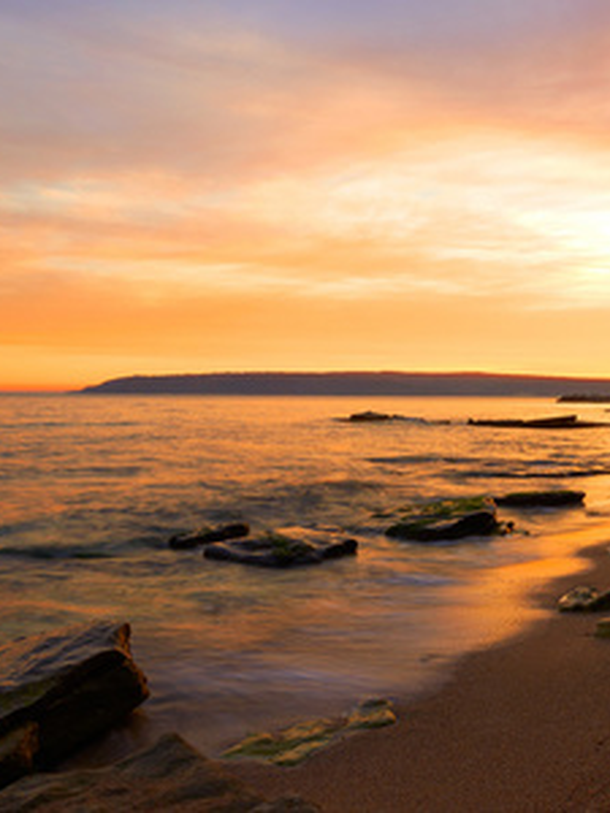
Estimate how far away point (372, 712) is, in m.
5.129
